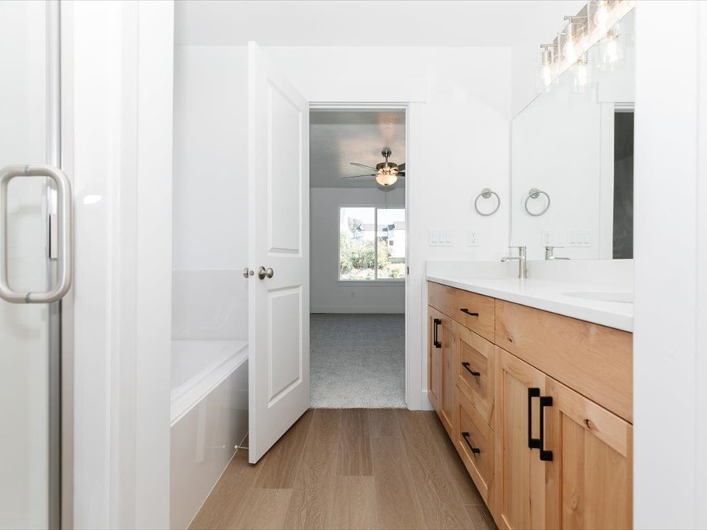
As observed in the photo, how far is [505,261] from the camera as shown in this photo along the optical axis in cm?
227

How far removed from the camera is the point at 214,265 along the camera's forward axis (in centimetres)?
235

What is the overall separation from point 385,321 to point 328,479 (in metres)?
4.47

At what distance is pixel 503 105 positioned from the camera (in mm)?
2356

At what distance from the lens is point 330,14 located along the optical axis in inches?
80.7

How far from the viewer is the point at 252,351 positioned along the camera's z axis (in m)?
1.63

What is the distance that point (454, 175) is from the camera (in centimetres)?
235

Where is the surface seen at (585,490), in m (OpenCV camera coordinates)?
(0.44, 0.43, 0.70)

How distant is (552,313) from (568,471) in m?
0.32

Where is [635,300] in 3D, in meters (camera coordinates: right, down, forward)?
(0.39, 0.05, 0.50)

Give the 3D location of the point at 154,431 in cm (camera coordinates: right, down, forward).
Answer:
(-46, 38, 84)

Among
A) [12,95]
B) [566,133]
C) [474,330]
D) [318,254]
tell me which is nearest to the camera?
[12,95]

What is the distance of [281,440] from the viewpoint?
1.86 meters

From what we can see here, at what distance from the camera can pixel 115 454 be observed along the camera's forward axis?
28.6 inches

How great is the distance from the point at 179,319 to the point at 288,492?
1336 millimetres

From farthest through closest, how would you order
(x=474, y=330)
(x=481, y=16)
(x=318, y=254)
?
(x=318, y=254)
(x=481, y=16)
(x=474, y=330)

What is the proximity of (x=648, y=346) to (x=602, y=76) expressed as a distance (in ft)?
4.87

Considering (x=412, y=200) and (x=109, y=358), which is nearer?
(x=109, y=358)

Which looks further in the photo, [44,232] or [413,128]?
[413,128]

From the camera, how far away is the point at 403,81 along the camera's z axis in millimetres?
2336

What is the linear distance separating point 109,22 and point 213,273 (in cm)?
176

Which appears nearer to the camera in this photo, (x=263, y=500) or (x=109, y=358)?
(x=109, y=358)

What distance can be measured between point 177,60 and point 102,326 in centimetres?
228
